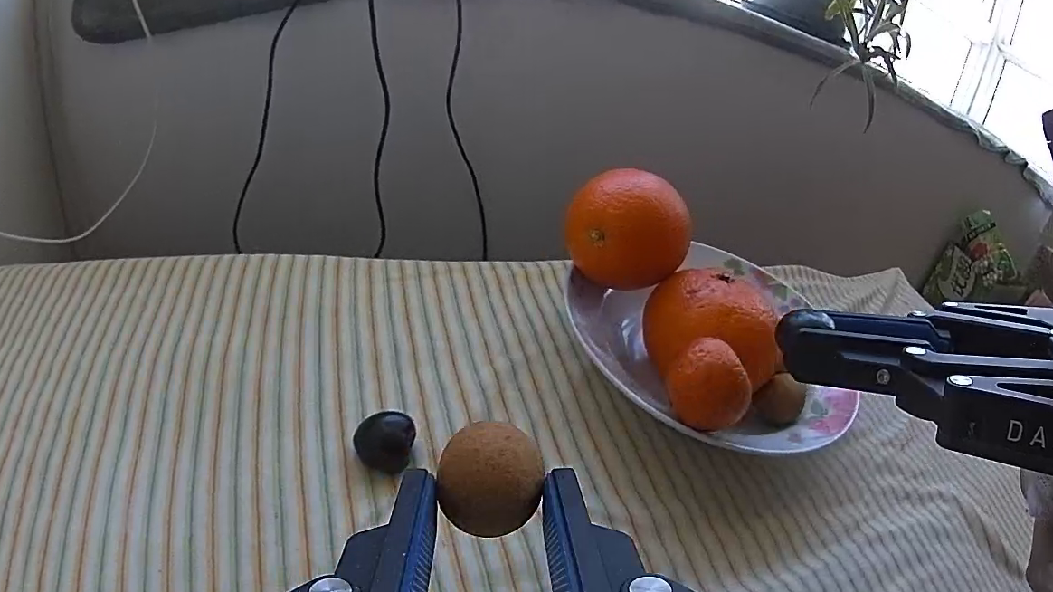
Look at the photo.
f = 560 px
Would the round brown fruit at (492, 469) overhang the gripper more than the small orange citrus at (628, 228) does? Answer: no
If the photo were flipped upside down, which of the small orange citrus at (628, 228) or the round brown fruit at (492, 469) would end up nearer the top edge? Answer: the round brown fruit
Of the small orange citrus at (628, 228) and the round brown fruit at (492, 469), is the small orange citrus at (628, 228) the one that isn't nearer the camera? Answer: yes
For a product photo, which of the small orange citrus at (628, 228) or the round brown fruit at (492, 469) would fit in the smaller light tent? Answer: the round brown fruit
